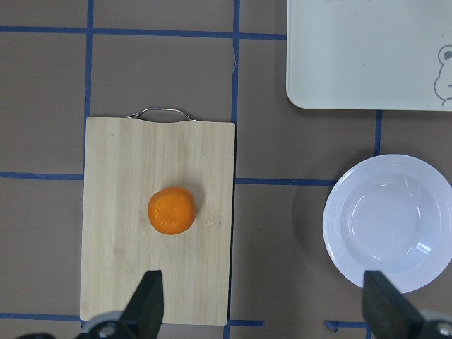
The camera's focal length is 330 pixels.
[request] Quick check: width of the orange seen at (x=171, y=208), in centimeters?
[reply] I'd say 6.8 cm.
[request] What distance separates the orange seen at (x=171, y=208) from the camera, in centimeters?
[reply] About 47.0 cm.
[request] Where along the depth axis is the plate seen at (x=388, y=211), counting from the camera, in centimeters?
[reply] 54.4 cm from the camera.
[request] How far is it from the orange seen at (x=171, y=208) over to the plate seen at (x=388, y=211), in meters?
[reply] Around 0.356 m, point to point.
